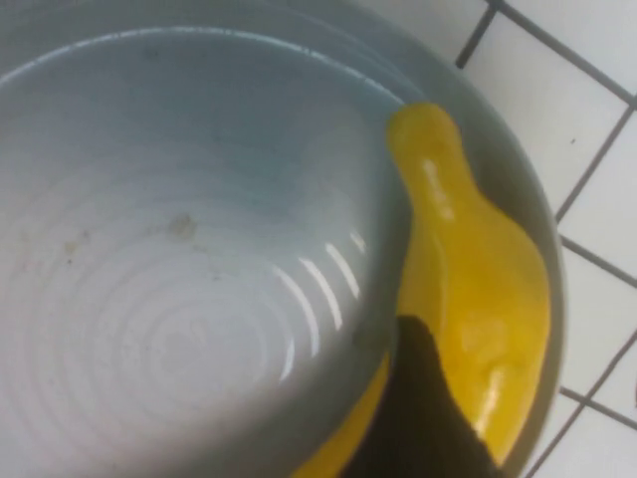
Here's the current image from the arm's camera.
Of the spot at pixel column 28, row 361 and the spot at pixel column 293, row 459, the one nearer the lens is the spot at pixel column 28, row 361.
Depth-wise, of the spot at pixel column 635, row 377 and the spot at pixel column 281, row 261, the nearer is the spot at pixel column 281, row 261.
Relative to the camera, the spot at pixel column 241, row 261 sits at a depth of 16.1 cm.
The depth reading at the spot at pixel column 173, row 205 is 15.3 cm.
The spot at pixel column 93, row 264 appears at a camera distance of 15.4 cm.
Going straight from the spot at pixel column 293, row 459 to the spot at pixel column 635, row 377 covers 11.7 cm.
